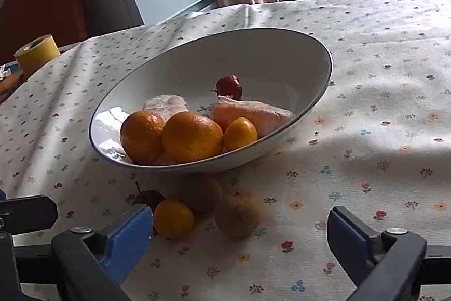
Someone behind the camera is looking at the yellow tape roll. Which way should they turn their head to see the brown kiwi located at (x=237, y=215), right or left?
right

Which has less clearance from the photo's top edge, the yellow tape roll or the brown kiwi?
the yellow tape roll

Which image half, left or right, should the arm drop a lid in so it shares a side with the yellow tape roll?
left

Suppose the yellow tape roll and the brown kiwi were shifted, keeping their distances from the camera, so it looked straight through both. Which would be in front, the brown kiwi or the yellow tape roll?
the brown kiwi

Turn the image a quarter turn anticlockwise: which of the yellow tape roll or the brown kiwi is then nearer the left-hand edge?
the yellow tape roll

